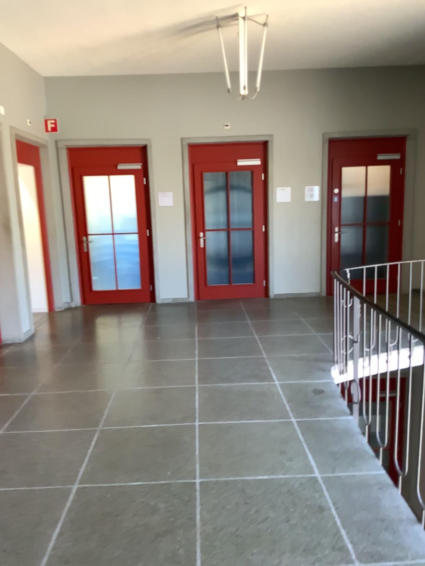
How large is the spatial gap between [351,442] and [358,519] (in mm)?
730

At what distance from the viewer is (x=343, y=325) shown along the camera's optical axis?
11.4 feet

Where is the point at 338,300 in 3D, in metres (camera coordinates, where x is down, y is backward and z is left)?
(0.19, -3.61, -0.98)

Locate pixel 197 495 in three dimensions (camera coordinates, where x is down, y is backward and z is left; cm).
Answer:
(117, -248, 8)

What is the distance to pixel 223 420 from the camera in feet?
11.0

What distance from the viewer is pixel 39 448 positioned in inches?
118

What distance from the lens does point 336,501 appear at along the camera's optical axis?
7.90 ft

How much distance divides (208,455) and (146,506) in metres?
0.57

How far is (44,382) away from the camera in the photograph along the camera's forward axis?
410cm

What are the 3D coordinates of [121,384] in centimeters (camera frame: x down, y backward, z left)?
(93, -402, 78)

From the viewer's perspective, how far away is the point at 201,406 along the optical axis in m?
3.57

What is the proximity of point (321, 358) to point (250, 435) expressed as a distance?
162 cm

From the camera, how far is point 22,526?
89.6 inches

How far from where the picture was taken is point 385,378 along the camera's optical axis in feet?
8.84

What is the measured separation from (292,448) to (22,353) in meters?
3.18

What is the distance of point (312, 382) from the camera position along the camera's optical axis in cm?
392

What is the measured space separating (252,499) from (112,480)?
2.64 feet
